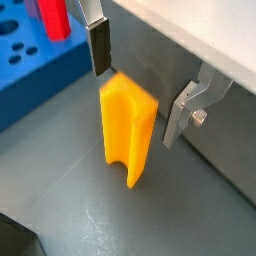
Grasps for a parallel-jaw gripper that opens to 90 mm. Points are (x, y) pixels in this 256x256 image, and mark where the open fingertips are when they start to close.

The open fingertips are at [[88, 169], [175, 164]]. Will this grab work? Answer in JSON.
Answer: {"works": false, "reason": "slips"}

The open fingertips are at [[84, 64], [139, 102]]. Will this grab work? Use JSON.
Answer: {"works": false, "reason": "slips"}

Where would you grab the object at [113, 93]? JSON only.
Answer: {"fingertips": [[92, 105], [168, 140]]}

